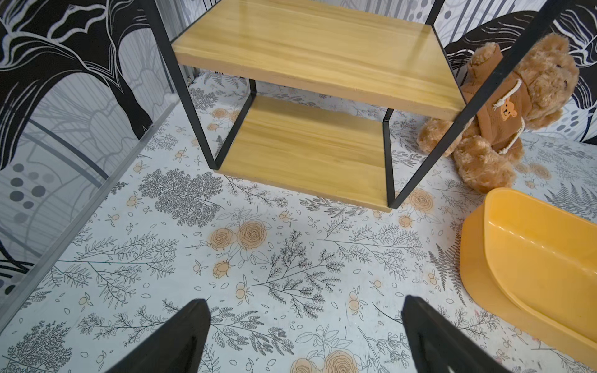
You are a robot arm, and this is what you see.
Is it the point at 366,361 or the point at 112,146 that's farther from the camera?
That would be the point at 112,146.
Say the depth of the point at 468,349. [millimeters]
64 mm, roughly.
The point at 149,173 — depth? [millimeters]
About 337 mm from the camera.
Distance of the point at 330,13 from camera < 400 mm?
yes
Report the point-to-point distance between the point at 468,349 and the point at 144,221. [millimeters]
Around 355 mm, point to point.
